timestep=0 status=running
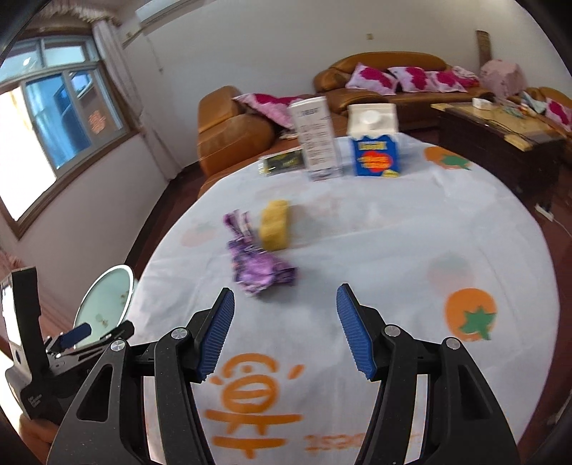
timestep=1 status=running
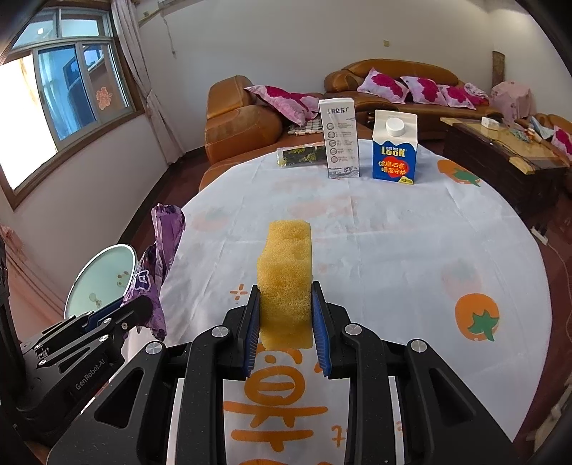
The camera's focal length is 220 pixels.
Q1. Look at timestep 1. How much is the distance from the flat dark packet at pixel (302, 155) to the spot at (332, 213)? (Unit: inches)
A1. 6.7 inches

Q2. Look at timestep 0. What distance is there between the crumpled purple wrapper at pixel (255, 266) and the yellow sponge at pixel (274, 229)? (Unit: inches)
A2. 2.4 inches

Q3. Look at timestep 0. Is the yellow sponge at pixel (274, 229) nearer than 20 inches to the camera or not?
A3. yes

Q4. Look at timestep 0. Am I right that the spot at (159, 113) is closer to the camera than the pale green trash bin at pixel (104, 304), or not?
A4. no

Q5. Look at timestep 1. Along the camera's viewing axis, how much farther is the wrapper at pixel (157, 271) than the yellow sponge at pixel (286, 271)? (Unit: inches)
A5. 2.5 inches

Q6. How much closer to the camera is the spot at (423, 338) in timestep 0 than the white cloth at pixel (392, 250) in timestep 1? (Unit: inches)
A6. 3.4 inches

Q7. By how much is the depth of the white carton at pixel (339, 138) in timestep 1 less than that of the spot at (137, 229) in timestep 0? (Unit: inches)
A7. 52.9 inches

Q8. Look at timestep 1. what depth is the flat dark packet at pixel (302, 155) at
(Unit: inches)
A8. 15.8 inches

